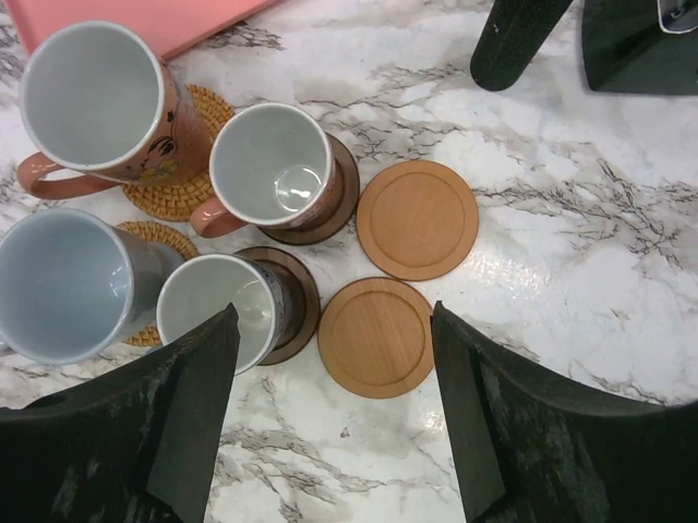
### From where this photo was taken, how far away is the surface at (164, 467)? [inches]
About 3.5in

### Where along the depth axis is the large pinkish-brown cup at (93, 98), counting from the camera? [inches]
About 10.5in

### Find which of the surface at (336, 462) and the surface at (74, 467) lies farther from the camera.
The surface at (336, 462)

### What distance is the surface at (622, 241) from the camera at? [inches]
About 12.3in

### Estimate the distance from the camera to the surface at (649, 284). [inches]
About 12.2in

### Depth reading at the surface at (272, 459)? [inches]
About 12.8in

### How much distance separates the camera from the surface at (569, 272)? [inches]
About 12.4in

